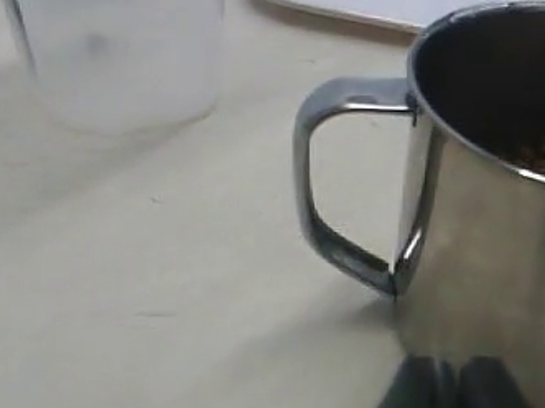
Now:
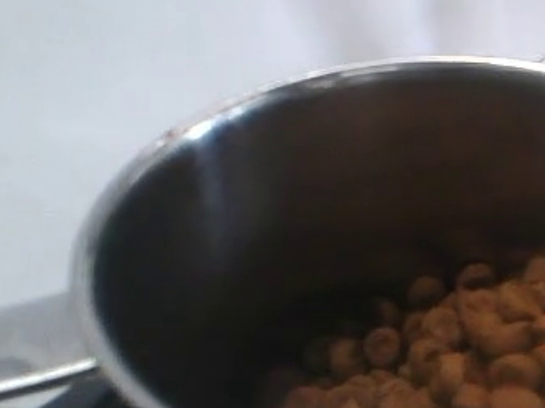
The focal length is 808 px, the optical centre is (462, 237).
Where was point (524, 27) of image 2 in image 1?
out of view
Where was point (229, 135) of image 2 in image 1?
moved
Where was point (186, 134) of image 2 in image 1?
moved
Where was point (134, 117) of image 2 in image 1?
out of view
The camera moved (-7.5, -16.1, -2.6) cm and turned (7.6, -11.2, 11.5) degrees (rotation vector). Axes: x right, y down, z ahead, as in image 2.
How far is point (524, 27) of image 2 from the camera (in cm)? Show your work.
In image 1: out of view, so can't triangulate
Depth ~ 76.9 cm
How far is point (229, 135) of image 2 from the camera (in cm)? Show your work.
In image 1: it moved, so can't triangulate
Depth ~ 11.8 cm
